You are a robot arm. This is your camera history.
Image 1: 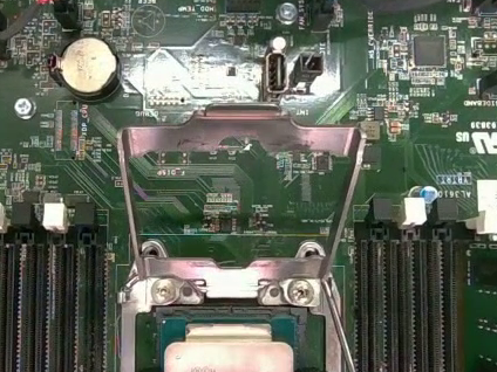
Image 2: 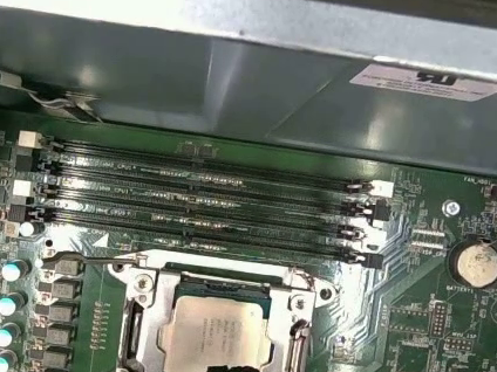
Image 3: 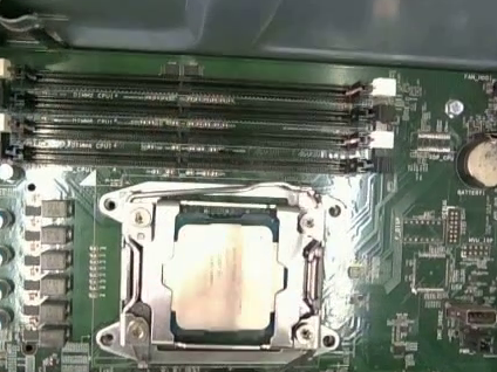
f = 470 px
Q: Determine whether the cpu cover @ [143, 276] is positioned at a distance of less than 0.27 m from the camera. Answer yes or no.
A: Yes
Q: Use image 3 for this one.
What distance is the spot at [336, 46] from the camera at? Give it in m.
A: 0.191 m
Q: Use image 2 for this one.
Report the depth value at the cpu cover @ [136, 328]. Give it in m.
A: 0.198 m
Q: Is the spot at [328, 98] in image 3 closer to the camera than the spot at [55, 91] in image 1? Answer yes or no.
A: No
